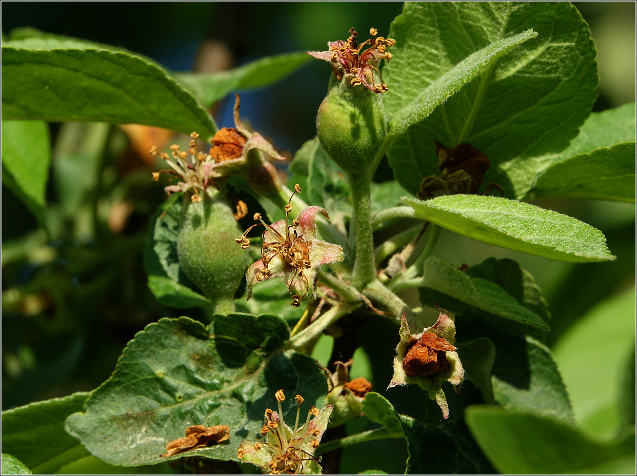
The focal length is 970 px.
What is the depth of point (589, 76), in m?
0.12
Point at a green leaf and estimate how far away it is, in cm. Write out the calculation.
Location: (194, 388)
Opposite edges: (66, 427), (310, 358)
Apparent size = sqrt((310 - 66)^2 + (427 - 358)^2) = 254 px
Actual size: about 3.0 cm
Distance from the camera = focal length * actual size / apparent size = 970 * 3.0 / 254 = 11.5 cm
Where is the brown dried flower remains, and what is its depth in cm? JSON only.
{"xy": [197, 438], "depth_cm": 11.2}
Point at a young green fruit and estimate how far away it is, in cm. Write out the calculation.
Location: (211, 249)
Opposite edges: (201, 194), (224, 313)
Apparent size = sqrt((224 - 201)^2 + (313 - 194)^2) = 121 px
Actual size: about 1.5 cm
Distance from the camera = focal length * actual size / apparent size = 970 * 1.5 / 121 = 12.0 cm
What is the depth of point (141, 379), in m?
0.12
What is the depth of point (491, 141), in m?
0.12
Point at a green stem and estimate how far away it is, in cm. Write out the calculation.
Location: (362, 230)
Opposite edges: (360, 173), (363, 287)
Apparent size = sqrt((363 - 360)^2 + (287 - 173)^2) = 114 px
Actual size: about 1.4 cm
Distance from the camera = focal length * actual size / apparent size = 970 * 1.4 / 114 = 11.9 cm
